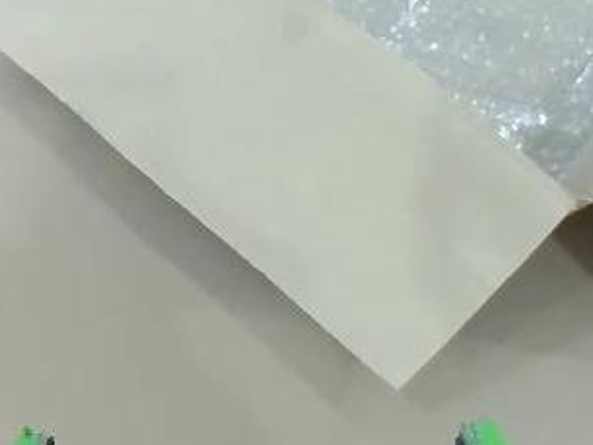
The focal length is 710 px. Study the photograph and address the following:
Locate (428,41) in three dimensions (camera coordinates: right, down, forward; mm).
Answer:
(79, -107, 404)

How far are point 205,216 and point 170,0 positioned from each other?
112mm

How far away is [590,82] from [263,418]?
0.275 metres

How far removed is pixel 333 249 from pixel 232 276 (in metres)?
0.076

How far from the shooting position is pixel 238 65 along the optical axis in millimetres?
334

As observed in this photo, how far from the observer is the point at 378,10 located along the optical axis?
16.05 inches

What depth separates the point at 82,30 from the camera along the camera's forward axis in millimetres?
361

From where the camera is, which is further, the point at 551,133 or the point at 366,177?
the point at 551,133

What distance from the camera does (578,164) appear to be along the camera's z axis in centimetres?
37.5

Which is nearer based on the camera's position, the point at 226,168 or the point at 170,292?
the point at 226,168

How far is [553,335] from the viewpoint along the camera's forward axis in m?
0.386

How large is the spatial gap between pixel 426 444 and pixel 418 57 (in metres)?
0.221

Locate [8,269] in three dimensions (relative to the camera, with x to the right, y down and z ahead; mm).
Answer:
(-172, 27, 397)

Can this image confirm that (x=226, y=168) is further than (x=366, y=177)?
Yes

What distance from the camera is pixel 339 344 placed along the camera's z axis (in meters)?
0.388

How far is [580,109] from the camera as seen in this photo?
15.41 inches

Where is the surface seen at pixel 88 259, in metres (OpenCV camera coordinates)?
(-0.121, 0.021, 0.397)

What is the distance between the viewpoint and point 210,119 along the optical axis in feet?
1.140

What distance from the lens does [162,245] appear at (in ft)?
1.304

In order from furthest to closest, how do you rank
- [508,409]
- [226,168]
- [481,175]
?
1. [508,409]
2. [226,168]
3. [481,175]

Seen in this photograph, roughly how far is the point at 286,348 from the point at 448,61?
0.624 feet

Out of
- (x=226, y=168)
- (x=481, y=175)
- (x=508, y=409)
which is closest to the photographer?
(x=481, y=175)

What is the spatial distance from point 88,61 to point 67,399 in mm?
193
